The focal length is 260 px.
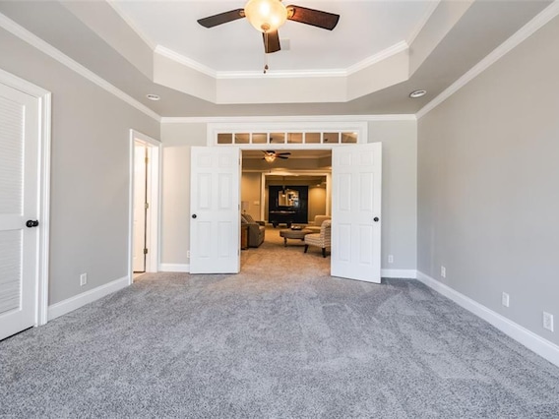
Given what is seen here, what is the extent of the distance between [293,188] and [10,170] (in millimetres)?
12012

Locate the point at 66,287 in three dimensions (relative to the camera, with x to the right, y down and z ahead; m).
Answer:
(-2.12, 0.78, 2.60)

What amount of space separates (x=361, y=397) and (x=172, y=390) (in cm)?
109

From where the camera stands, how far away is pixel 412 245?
3.97 metres

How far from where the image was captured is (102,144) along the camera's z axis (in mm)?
3043

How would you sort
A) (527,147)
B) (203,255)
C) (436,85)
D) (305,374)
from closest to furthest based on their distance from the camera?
(305,374) < (527,147) < (436,85) < (203,255)

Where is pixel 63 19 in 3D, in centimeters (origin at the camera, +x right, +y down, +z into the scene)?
(-168, -148, 203)

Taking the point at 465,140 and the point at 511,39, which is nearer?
the point at 511,39

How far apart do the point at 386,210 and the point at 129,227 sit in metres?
3.71

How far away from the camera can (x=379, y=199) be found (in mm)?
3710

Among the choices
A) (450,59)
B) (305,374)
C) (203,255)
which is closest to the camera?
(305,374)

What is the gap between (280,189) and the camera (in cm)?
1363

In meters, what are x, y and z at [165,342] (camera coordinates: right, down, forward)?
(-0.90, 1.05, 2.06)

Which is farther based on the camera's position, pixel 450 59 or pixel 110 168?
pixel 110 168

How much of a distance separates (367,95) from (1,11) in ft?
11.3

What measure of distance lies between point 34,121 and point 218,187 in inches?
88.1

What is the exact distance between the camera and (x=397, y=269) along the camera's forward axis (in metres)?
3.99

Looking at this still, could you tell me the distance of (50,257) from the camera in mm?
2436

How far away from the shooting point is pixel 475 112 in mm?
2658

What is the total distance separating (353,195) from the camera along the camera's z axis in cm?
391

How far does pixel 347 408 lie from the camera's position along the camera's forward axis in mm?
1398

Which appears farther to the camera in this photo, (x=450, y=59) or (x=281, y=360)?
(x=450, y=59)

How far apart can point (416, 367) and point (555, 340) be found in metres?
1.01
